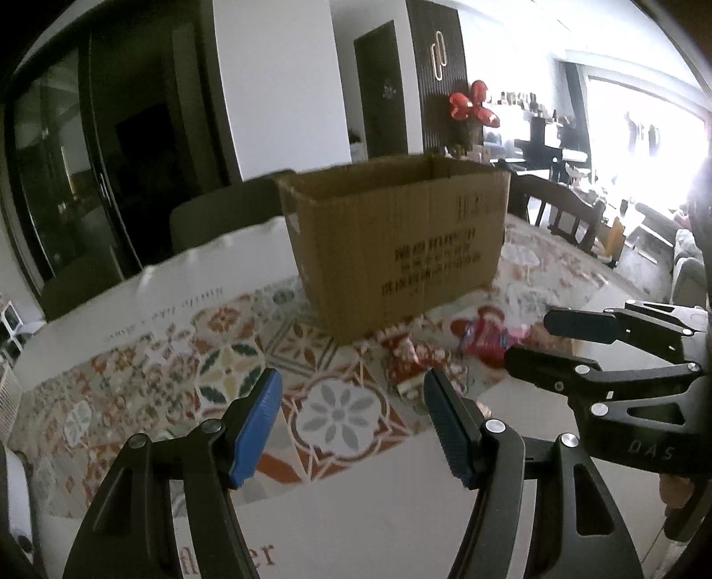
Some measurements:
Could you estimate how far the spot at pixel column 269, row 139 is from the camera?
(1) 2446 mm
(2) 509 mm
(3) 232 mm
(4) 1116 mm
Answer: 4
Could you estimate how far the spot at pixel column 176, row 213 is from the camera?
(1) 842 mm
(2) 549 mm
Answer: 2
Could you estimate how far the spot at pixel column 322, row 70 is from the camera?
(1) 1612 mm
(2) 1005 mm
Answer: 2
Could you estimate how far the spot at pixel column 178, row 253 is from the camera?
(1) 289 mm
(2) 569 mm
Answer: 2
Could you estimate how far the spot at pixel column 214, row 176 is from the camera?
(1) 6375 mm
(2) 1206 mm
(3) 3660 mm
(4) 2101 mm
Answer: 2
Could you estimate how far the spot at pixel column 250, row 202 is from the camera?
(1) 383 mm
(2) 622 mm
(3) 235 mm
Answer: 2
